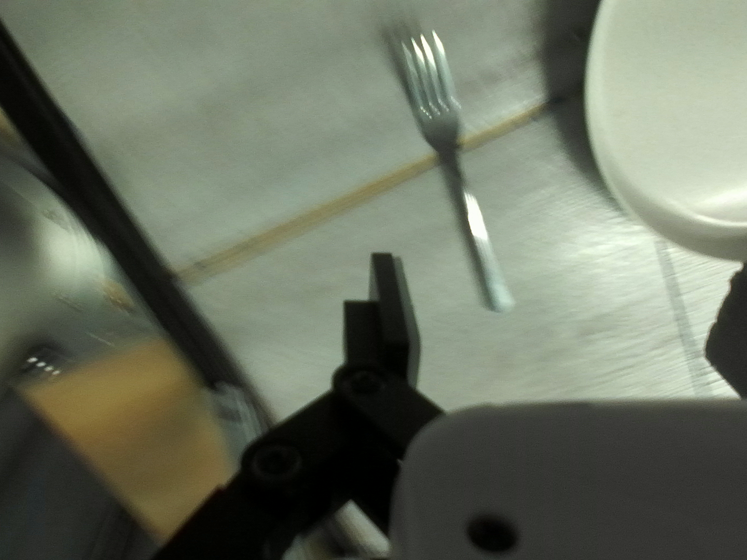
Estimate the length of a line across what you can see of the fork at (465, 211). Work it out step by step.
True size ≈ 18.6 cm
Endpoints: (414, 35), (494, 311)
Size in pixels = √((494 − 414)² + (311 − 35)²) = 287 px
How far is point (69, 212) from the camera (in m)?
0.345
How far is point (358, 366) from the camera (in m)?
0.109
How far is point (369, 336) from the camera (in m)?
0.123
